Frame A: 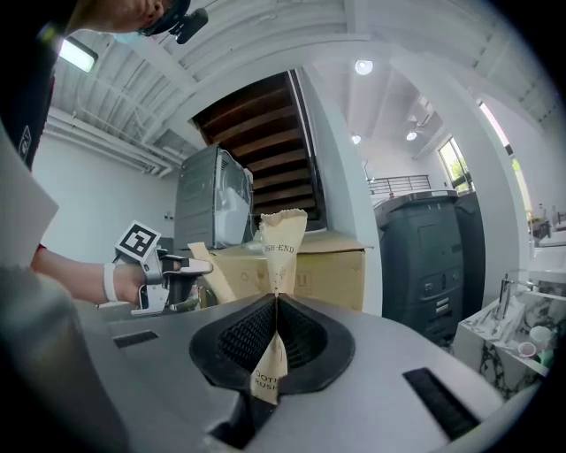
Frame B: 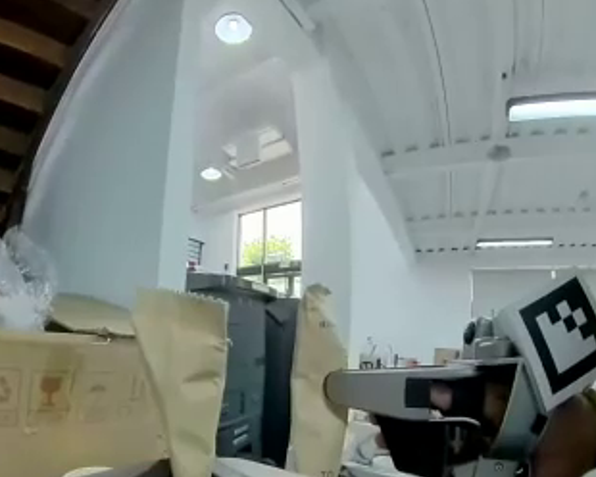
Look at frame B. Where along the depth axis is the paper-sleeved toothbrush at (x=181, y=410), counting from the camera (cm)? 7.5 cm
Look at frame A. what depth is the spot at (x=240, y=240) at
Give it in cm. 100.6 cm
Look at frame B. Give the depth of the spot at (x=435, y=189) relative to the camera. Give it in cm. 402.8 cm
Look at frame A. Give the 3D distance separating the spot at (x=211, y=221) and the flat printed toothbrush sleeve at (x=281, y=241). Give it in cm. 84.6 cm
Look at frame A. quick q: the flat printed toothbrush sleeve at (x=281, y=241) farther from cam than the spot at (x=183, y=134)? No
